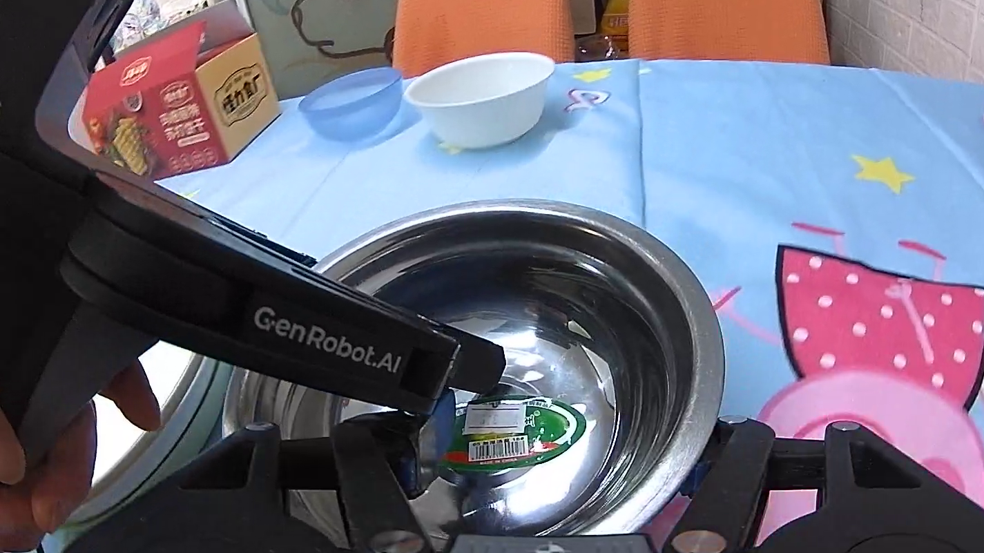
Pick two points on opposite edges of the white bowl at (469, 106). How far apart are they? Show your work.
Physical size ≈ 8.5 cm
Opposite edges: (423, 115), (546, 87)
Size in pixels = √((546 − 423)² + (115 − 87)²) = 126 px
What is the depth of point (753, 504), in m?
0.065
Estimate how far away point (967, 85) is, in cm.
39.9
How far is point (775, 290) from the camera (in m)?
0.218
